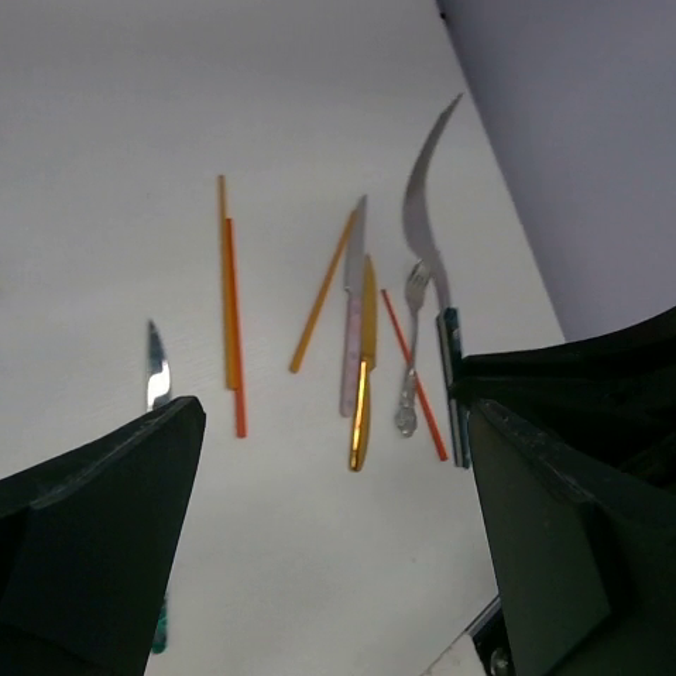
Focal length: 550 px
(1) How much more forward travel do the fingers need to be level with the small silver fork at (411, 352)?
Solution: Estimated 276 millimetres.
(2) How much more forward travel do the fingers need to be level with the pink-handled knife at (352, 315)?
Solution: Estimated 279 millimetres.
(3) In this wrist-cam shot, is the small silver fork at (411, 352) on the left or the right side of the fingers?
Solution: The answer is right.
